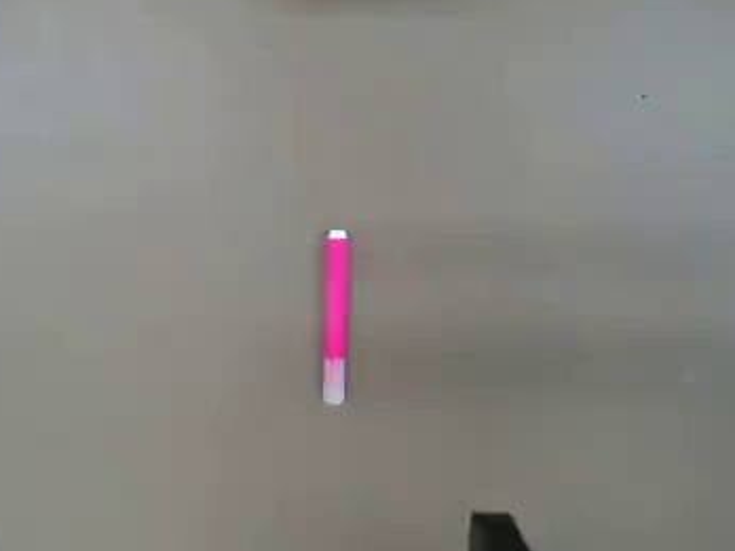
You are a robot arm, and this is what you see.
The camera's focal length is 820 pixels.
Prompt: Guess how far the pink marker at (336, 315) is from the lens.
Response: 0.620 metres or so.

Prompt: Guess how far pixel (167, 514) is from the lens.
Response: 0.631 metres or so.

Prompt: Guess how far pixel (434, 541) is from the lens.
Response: 0.662 metres or so.

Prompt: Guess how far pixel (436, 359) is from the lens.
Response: 0.641 metres or so.

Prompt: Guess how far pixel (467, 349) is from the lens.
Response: 0.643 metres or so.

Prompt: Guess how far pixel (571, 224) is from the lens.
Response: 0.640 metres or so.

